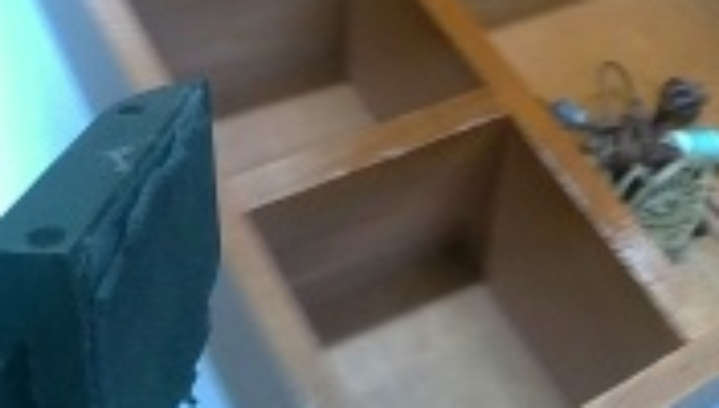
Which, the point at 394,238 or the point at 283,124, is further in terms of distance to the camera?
the point at 283,124

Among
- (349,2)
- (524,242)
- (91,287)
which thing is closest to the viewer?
(91,287)

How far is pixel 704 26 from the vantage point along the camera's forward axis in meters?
0.263

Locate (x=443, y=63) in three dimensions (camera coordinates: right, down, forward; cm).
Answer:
(1.8, -3.0, 18.3)

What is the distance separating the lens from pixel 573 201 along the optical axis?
0.160 m

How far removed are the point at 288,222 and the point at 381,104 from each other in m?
0.068

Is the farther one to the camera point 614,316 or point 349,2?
point 349,2

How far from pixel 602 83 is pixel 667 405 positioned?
0.411ft

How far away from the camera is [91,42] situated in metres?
0.184

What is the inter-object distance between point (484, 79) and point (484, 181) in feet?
0.073

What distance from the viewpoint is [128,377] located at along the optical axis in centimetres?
7.7

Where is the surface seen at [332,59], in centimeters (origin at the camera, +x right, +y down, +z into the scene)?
(-0.7, -3.8, 22.9)

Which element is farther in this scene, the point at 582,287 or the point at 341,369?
the point at 341,369

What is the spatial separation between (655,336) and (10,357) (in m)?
0.115

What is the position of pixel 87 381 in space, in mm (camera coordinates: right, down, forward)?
(-21, 14, 71)

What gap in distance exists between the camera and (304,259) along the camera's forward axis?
17.2 centimetres

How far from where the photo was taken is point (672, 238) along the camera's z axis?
0.690ft

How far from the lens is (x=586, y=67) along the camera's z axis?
24.7 cm

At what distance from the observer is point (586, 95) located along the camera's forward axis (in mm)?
240

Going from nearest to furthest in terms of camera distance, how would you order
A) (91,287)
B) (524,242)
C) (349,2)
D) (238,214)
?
(91,287)
(238,214)
(524,242)
(349,2)

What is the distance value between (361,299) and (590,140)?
0.069 metres

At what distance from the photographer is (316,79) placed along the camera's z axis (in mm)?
230

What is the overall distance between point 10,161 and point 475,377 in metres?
0.117
